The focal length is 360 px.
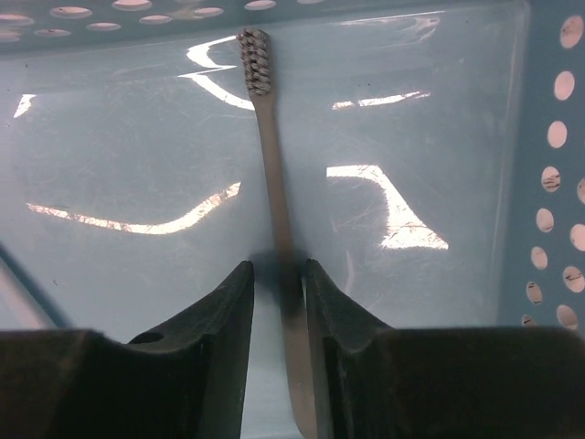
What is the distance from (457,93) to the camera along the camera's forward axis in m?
0.128

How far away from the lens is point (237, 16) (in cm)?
11.6

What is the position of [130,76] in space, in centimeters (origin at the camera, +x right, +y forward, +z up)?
(-5.7, 12.3, 5.0)

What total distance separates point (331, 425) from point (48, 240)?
0.440 ft

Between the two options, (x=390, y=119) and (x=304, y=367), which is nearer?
(x=390, y=119)

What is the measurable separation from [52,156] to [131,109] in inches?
1.41

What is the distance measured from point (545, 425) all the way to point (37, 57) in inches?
6.21

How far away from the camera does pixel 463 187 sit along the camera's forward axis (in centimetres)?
14.1

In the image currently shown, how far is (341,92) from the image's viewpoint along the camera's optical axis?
0.416 ft

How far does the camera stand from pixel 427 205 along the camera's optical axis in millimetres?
143

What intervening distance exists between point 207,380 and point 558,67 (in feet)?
0.448

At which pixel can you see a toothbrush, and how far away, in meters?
(267, 137), 0.131 meters

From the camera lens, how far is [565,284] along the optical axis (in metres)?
0.121

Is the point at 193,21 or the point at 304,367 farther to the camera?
the point at 304,367

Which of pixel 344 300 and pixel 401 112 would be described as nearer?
pixel 344 300

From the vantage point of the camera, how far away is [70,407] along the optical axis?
34 mm

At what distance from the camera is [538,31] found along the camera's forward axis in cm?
11.8

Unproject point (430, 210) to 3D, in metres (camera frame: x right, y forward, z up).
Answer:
(0.054, 0.144, 0.005)
